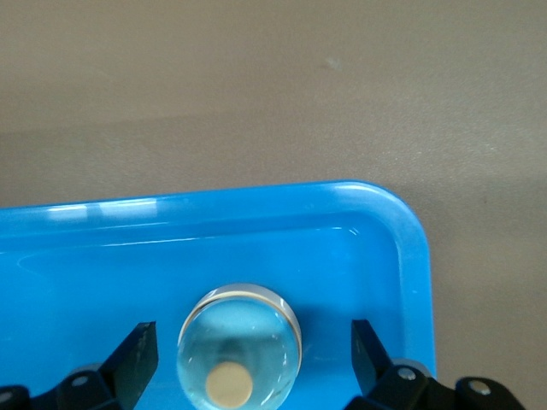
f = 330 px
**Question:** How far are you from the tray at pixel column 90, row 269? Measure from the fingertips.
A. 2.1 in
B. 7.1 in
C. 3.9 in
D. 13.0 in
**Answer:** C

